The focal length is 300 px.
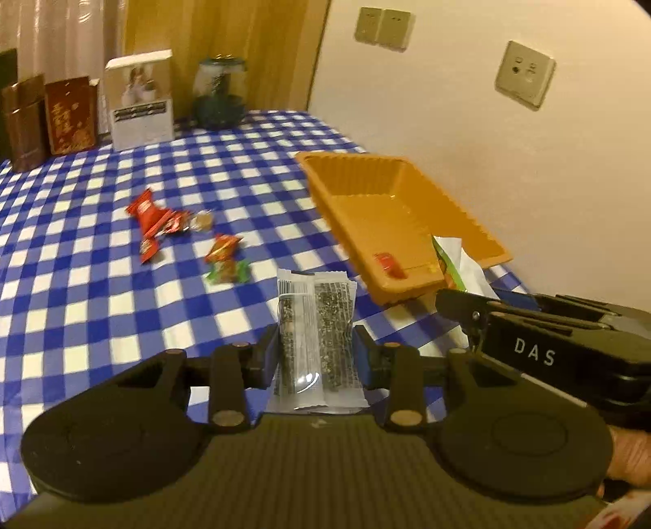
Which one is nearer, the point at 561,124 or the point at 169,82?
the point at 561,124

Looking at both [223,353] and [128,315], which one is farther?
[128,315]

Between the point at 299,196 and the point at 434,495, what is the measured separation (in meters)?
0.45

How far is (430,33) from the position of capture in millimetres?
418

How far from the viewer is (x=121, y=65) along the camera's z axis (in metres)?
0.39

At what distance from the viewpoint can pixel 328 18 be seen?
623 mm

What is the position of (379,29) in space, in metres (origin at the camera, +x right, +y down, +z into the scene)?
(0.133, -0.487, 0.509)

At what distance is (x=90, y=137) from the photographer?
460mm

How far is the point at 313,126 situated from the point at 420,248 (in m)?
0.46

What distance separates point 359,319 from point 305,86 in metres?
0.71

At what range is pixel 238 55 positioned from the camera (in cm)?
60.3

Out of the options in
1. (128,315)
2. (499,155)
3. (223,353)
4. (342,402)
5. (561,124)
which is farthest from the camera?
(499,155)

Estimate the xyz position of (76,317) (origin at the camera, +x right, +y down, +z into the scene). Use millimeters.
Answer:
(-245, 62, 234)

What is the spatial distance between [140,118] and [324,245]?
44.5 centimetres

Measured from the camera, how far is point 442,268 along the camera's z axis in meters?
0.20

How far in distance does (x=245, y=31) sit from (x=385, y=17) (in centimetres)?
33.0

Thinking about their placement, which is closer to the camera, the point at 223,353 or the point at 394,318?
the point at 223,353

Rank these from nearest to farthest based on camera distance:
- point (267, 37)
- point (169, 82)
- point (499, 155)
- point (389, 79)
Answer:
point (499, 155) < point (169, 82) < point (389, 79) < point (267, 37)

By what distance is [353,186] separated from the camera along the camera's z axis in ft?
1.58

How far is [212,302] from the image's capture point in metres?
0.29

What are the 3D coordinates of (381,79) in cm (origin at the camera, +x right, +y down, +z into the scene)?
(13.7, -37.7, 55.8)

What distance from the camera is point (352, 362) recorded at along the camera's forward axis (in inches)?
5.52

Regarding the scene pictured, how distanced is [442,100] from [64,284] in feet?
2.06
